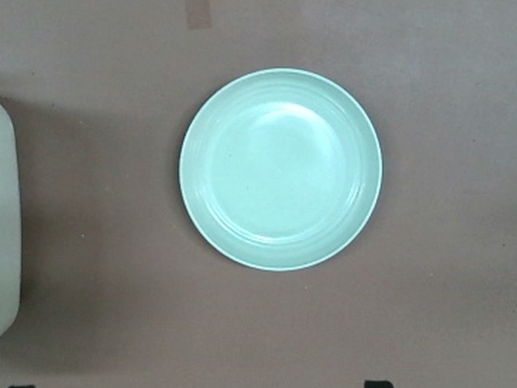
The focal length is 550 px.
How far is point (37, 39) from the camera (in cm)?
53.3
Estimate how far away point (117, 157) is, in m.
0.55
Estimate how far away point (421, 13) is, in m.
0.55
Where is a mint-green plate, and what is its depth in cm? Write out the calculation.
Pixel: (280, 154)
Edge pixels: (179, 169), (381, 169)
Apparent size = 381 - 179 = 202 px
Actual size ≈ 19.9 cm
Distance from the camera = focal length * actual size / apparent size = 550 * 19.9 / 202 = 54.2 cm
